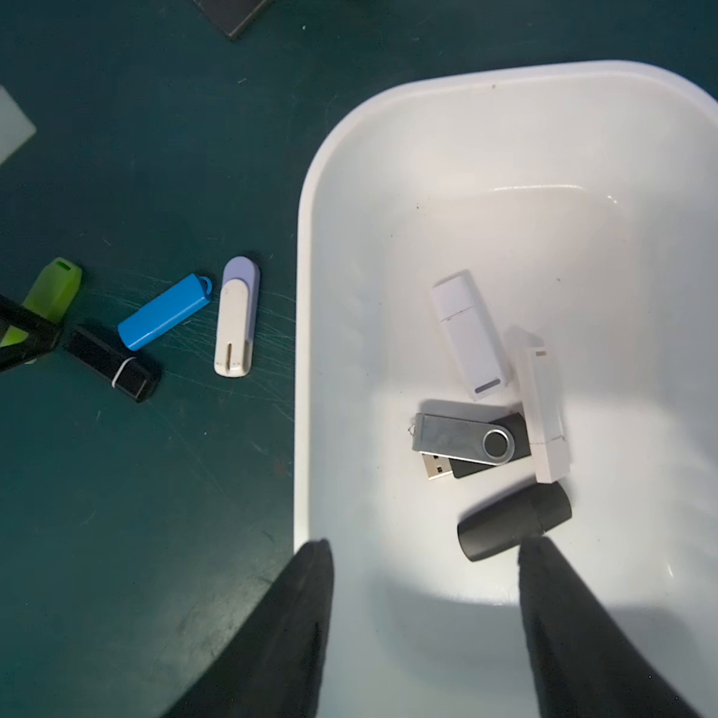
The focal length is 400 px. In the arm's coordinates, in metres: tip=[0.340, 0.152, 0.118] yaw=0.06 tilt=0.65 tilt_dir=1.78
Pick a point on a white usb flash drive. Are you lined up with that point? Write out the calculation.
White usb flash drive: at (455, 300)
Spot straight below the gripper: (439, 496)
Gap right in the image ≈ 0.009 m
Gap up in the image ≈ 0.093 m
Image right, in the arm's axes = (cos(yaw), sin(yaw)) = (cos(0.06), sin(0.06)) = (0.998, 0.060)
Image up, in the arm's axes = (-sin(yaw), cos(yaw)) = (-0.060, 0.998)
Move = gap right × image right + gap up × image up = 0.009 × (0.998, 0.060) + 0.093 × (-0.060, 0.998) = (0.003, 0.093) m
Goal = tip + move = (0.340, 0.152) + (0.003, 0.093) = (0.343, 0.245) m
Length of the move = √(0.003² + 0.093²) = 0.093 m
Lined up (within 0.02 m)? 0.093 ≥ 0.02, so no
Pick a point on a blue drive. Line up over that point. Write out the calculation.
Blue drive: at (187, 295)
Spot straight below the gripper: (439, 496)
Gap right in the image ≈ -0.138 m
Gap up in the image ≈ 0.097 m
Image right, in the arm's axes = (cos(yaw), sin(yaw)) = (cos(0.06), sin(0.06)) = (0.998, 0.060)
Image up, in the arm's axes = (-sin(yaw), cos(yaw)) = (-0.060, 0.998)
Move = gap right × image right + gap up × image up = -0.138 × (0.998, 0.060) + 0.097 × (-0.060, 0.998) = (-0.144, 0.089) m
Goal = tip + move = (0.340, 0.152) + (-0.144, 0.089) = (0.196, 0.241) m
Length of the move = √((-0.144)² + 0.089²) = 0.169 m
Lined up before the move (within 0.02 m)? 0.169 ≥ 0.02, so no
